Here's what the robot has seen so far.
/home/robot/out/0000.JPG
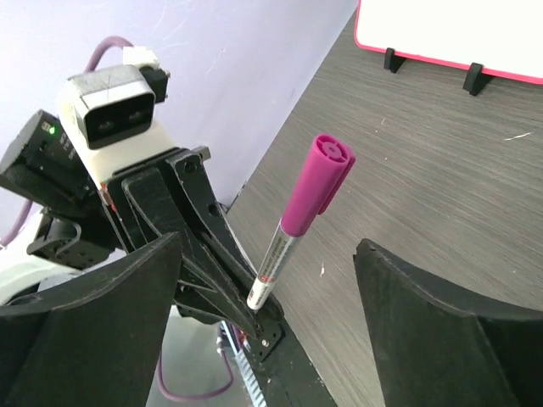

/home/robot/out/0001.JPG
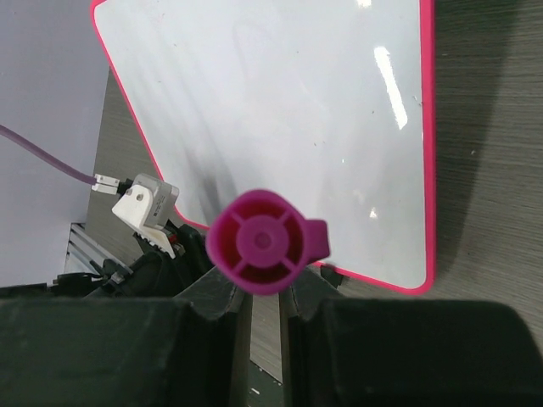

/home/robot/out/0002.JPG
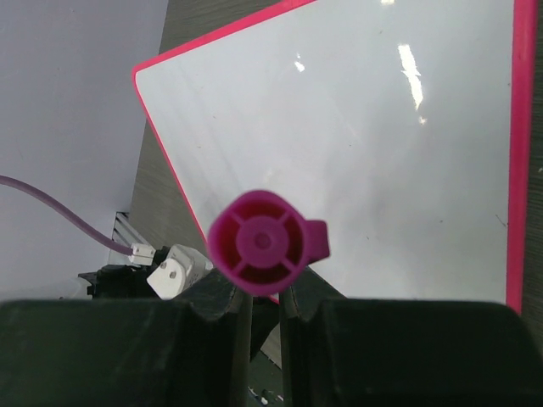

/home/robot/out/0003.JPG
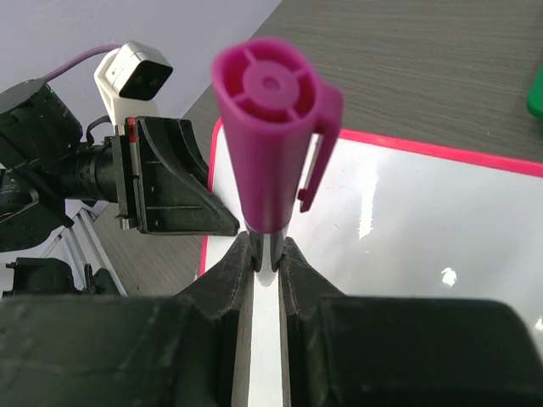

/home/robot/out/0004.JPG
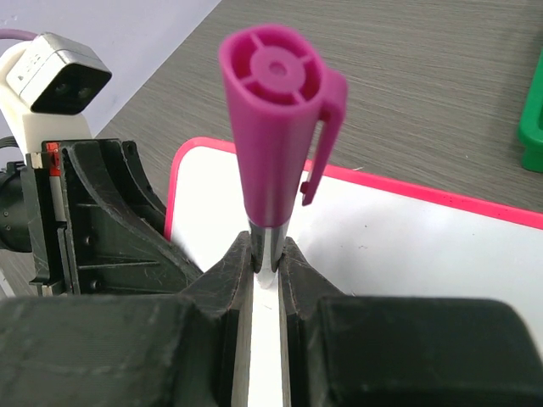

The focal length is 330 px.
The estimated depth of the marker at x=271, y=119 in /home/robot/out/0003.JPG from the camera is 5 cm.
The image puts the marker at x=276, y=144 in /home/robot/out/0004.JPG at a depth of 5 cm.
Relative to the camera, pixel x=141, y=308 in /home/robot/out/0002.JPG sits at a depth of 3 cm.
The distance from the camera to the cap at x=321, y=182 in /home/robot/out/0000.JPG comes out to 10 cm.
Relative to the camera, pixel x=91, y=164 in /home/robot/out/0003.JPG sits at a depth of 31 cm.
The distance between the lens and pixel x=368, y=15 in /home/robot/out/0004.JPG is 48 cm.
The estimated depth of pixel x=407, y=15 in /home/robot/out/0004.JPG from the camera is 45 cm.
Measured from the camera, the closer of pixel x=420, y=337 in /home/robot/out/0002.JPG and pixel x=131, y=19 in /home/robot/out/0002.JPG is pixel x=420, y=337 in /home/robot/out/0002.JPG.
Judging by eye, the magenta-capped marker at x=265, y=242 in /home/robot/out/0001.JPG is 6 cm from the camera.
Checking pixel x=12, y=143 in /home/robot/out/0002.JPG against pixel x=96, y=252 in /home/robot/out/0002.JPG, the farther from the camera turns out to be pixel x=96, y=252 in /home/robot/out/0002.JPG.
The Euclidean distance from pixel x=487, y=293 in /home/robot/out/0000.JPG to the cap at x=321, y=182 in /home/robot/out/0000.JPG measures 31 cm.
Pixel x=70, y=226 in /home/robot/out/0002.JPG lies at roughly 78 cm from the camera.
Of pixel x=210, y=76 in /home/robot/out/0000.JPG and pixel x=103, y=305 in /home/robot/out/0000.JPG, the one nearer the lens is pixel x=103, y=305 in /home/robot/out/0000.JPG.
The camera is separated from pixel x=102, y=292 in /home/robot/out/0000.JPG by 8 cm.
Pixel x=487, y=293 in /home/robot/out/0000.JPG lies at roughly 33 cm from the camera.
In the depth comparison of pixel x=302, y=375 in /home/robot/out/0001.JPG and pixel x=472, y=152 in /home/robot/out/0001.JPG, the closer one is pixel x=302, y=375 in /home/robot/out/0001.JPG.
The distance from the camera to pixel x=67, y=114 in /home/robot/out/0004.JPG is 22 cm.
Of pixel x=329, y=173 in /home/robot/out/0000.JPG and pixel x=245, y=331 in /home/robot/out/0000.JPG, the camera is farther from pixel x=245, y=331 in /home/robot/out/0000.JPG.
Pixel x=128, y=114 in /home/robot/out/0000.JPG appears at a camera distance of 19 cm.
